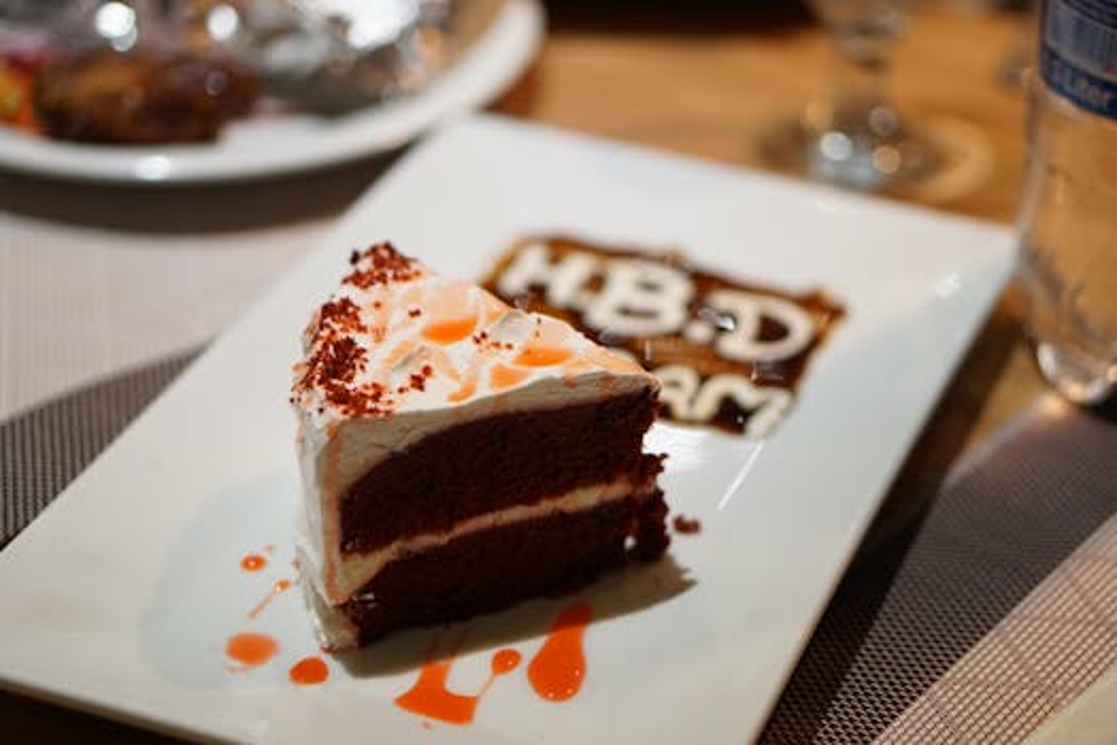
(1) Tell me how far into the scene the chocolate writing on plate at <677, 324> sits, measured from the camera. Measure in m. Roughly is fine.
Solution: 0.70 m.
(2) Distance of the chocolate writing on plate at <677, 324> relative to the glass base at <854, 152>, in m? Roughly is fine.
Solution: 0.18 m.
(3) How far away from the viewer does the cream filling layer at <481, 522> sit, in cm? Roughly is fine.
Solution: 59 cm.
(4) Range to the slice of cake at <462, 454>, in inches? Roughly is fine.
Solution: 23 in.
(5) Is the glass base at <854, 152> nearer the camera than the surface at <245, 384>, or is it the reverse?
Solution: The surface at <245, 384>.
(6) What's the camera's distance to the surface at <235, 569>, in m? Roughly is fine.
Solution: 0.59 m.
